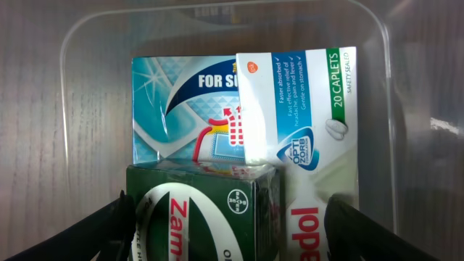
Suppose you stand behind the camera facing the same way. Which shoulder, right or left, is the container at (x=71, y=43) closer to?
Answer: Left
If the container at (x=71, y=43) gets towed away from the middle of the image, which side goes last, left or right?
Answer: Right
